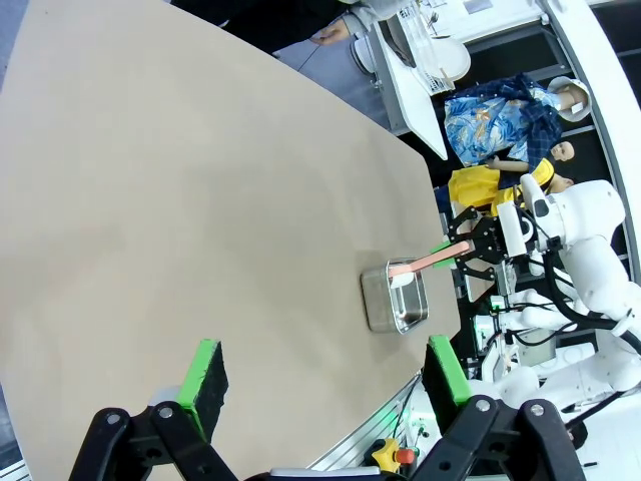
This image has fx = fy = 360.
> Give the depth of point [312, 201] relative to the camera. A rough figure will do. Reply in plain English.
Its depth is about 21 inches.
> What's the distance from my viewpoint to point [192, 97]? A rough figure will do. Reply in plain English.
It's about 15 inches away.
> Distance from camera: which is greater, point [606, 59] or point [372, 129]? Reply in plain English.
I'd go with point [606, 59].
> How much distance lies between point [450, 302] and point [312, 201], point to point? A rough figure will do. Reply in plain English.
Close to 28 inches.
